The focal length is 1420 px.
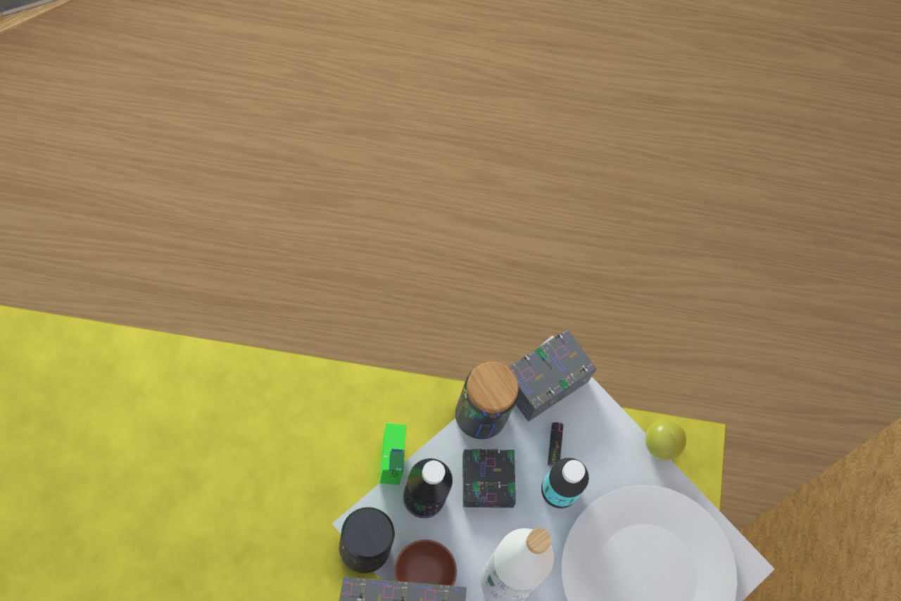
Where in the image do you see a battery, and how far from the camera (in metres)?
(555,443), 2.121 metres

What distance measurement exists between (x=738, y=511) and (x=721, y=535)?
3.384ft

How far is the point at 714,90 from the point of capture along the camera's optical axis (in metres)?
3.470

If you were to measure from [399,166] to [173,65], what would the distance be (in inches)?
23.09

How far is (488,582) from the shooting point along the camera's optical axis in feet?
6.504

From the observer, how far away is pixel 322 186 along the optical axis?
10.727ft

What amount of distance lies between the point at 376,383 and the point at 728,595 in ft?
1.986

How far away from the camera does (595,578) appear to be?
2.067 metres

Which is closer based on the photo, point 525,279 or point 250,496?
point 250,496

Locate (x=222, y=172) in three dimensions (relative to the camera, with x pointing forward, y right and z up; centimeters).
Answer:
(325.5, -52.3, 29.4)

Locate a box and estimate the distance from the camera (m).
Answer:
(488,478), 2.080 m

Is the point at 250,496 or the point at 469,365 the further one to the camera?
the point at 469,365

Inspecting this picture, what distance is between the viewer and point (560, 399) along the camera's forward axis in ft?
7.071

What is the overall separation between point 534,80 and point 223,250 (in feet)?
2.830

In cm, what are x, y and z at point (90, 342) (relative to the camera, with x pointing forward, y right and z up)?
(212.1, -53.9, -6.3)

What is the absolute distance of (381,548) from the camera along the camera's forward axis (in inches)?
76.60

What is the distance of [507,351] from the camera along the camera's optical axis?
3.172 metres

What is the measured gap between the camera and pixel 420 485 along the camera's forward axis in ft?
6.441

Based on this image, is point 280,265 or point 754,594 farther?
point 280,265
